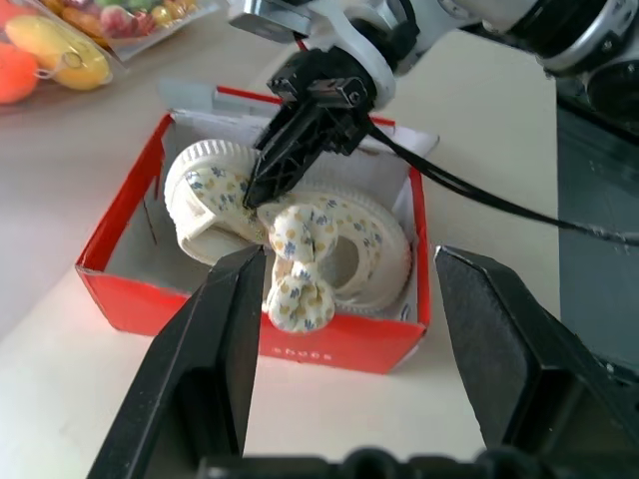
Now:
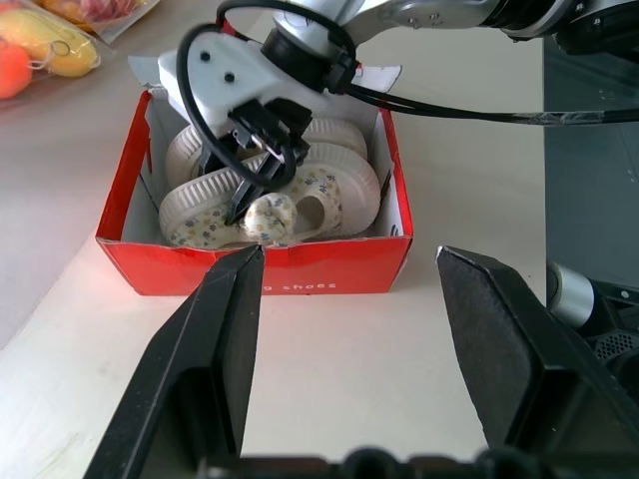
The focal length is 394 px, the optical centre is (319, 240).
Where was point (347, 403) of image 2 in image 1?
out of view
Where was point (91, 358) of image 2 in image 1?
[49, 410]
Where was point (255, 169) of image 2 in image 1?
moved
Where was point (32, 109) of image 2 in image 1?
[31, 118]
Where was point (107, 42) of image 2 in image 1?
[121, 60]
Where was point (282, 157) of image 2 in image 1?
moved
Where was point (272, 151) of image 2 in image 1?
moved
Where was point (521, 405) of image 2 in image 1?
on the gripper
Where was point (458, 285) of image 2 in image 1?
on the gripper
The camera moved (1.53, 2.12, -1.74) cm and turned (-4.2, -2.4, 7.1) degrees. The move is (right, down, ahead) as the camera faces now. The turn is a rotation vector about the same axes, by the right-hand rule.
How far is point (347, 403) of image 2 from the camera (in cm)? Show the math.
Same point in image 1: out of view, so can't triangulate
Depth ≈ 23.7 cm
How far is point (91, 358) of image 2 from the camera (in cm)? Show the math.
Same point in image 1: (49, 410)
Lens distortion: small
With the camera's turn undone = (49, 410) rotated by (4.2, 2.4, -7.1) degrees = (100, 402)
Disparity in y = 402 − 358 = 44 px
Pixels from centre = 402 − 240 = 162 px
Depth = (focal length × move down − pixels from centre × move ahead) / disparity = (394 × 2.12 − 162 × (-1.74)) / 44 = (835.28 − (-281.88)) / 44 = 1117.16 / 44 = 25.4 cm
